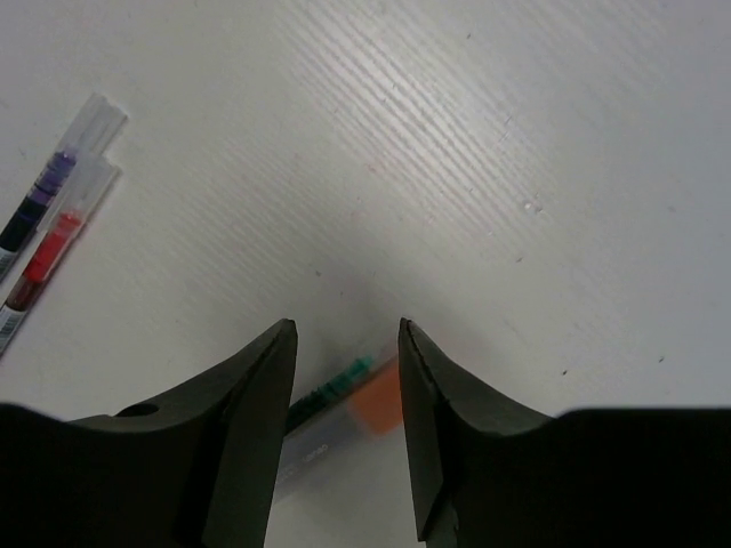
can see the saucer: 0
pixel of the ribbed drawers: Ribbed drawers not found
depth at the thin green pen: 8 in
distance from the red pen at pixel (49, 250) to the spot at pixel (602, 206): 10 in
purple pen (x, y): (46, 188)
